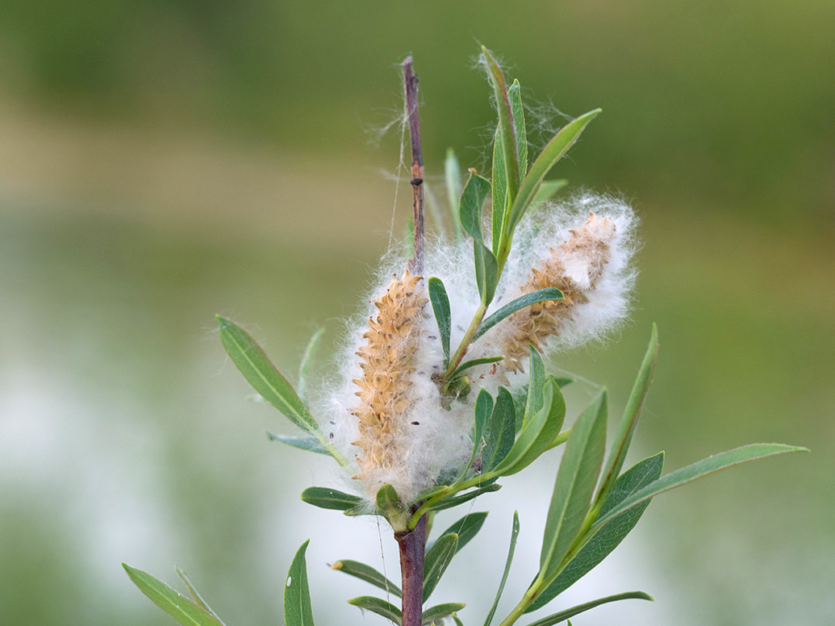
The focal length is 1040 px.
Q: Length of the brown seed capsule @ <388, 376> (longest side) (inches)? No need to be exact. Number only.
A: 1
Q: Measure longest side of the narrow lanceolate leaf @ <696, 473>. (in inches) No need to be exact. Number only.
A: 1
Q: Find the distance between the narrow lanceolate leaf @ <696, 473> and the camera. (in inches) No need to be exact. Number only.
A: 5
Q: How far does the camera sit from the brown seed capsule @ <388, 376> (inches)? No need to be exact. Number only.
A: 5
